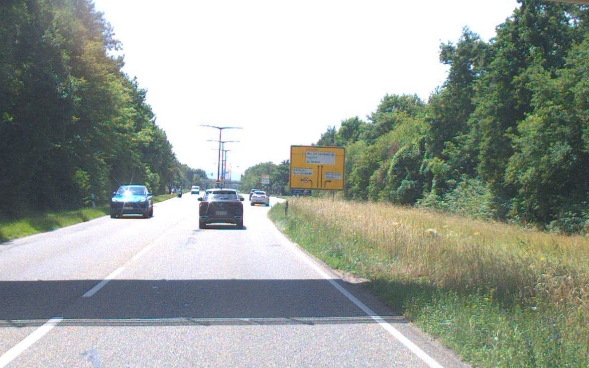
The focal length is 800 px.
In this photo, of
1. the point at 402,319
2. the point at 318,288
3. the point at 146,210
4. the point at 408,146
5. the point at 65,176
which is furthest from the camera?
the point at 408,146

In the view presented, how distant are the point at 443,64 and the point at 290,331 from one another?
2555 inches

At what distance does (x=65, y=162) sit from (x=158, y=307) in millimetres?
40889

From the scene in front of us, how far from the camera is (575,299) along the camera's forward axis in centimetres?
904

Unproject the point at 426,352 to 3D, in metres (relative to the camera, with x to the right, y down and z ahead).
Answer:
(1.26, 1.53, 7.74)

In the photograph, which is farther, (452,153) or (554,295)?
(452,153)

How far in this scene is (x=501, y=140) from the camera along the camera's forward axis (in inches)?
1924

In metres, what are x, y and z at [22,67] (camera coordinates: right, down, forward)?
(-12.96, -5.29, 37.59)

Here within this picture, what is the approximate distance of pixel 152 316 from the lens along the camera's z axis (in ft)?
31.1

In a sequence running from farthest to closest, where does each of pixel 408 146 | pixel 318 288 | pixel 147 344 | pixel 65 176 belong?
pixel 408 146
pixel 65 176
pixel 318 288
pixel 147 344

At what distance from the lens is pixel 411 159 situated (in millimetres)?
78039

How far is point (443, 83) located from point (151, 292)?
62646 mm

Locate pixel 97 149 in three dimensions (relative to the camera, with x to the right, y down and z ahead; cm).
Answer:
(-1498, -247, 6029)

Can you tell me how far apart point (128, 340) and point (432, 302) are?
4.03m

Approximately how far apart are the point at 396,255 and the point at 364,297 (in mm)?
6285

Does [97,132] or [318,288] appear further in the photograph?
[97,132]

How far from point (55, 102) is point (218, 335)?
1317 inches

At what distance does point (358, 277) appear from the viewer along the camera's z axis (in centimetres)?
1500

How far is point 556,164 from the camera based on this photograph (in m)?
39.8

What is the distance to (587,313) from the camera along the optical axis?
8877mm

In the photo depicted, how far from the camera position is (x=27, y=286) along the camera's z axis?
12109mm

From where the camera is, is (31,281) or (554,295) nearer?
(554,295)

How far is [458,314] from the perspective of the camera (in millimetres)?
8813
